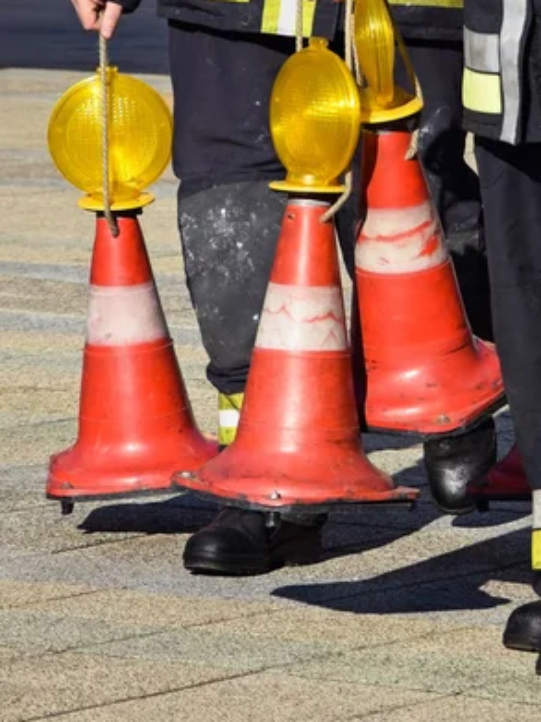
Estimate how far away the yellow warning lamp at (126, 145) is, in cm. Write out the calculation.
Edges: (114, 69), (115, 213)
Actual size: about 26.8 cm
Size in the image = sqrt((115 - 114)^2 + (213 - 69)^2) = 144 px
Focal length: about 6160 px
Depth = focal length * actual size / size in the image = 6160 * 26.8 / 144 = 1146.4 cm
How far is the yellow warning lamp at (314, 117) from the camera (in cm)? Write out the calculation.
Edges: (314, 39), (314, 194)
Actual size: about 26.1 cm
Size in the image = 194 - 39 = 155 px
Depth = focal length * actual size / size in the image = 6160 * 26.1 / 155 = 1037.3 cm
